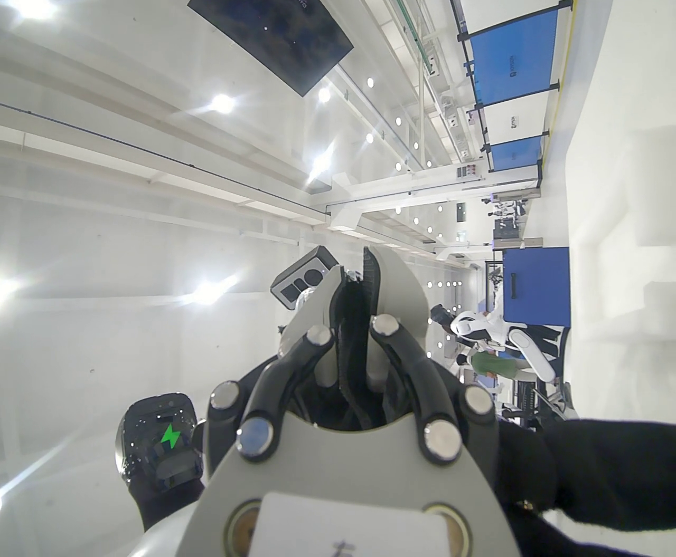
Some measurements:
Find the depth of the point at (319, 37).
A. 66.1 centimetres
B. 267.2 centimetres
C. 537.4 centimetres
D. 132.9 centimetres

B

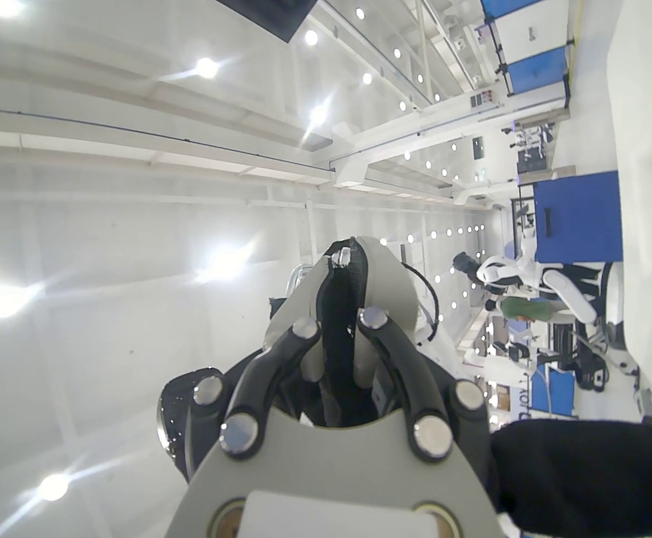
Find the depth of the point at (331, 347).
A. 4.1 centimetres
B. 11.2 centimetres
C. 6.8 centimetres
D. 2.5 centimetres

B

